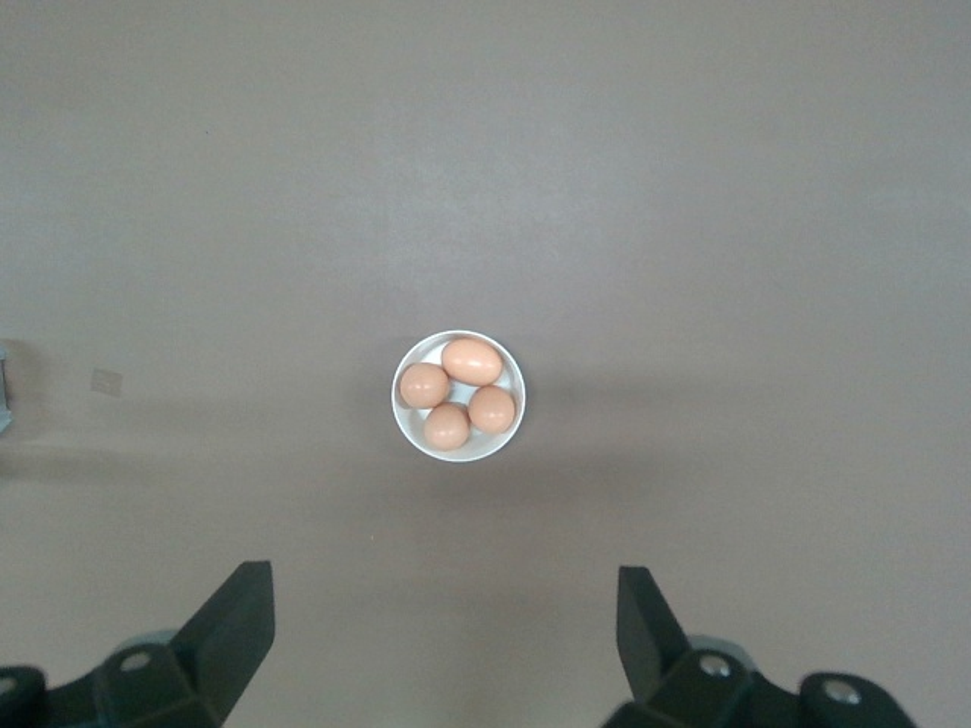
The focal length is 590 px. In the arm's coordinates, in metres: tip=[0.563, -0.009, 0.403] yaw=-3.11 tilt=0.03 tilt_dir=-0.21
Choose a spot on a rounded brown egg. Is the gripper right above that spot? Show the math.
Rounded brown egg: pixel (490, 405)
Going straight down, the gripper lands at: (484, 387)
Error right in the picture ≈ 0.006 m
Error up in the picture ≈ -0.015 m
Picture right, in the arm's axes = (cos(yaw), sin(yaw)) = (cos(-3.11), sin(-3.11)) = (-1.000, -0.032)
Picture up, in the arm's axes = (-sin(yaw), cos(yaw)) = (0.032, -1.000)
Move = error right × picture right + error up × picture up = 0.006 × (-1.000, -0.032) + (-0.015) × (0.032, -1.000) = (-0.006, 0.015) m
Goal = tip + move = (0.563, -0.009) + (-0.006, 0.015) = (0.557, 0.006) m
Distance to move = √((-0.006)² + 0.015²) = 0.016 m
Lined up (within 0.02 m)? 0.016 < 0.02, so yes
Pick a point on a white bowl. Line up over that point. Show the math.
White bowl: pixel (480, 446)
Going straight down, the gripper lands at: (484, 387)
Error right in the picture ≈ -0.005 m
Error up in the picture ≈ -0.054 m
Picture right, in the arm's axes = (cos(yaw), sin(yaw)) = (cos(-3.11), sin(-3.11)) = (-1.000, -0.032)
Picture up, in the arm's axes = (-sin(yaw), cos(yaw)) = (0.032, -1.000)
Move = error right × picture right + error up × picture up = -0.005 × (-1.000, -0.032) + (-0.054) × (0.032, -1.000) = (0.003, 0.054) m
Goal = tip + move = (0.563, -0.009) + (0.003, 0.054) = (0.566, 0.045) m
Distance to move = √(0.003² + 0.054²) = 0.054 m
Lined up before moving (within 0.02 m)? 0.054 ≥ 0.02, so no
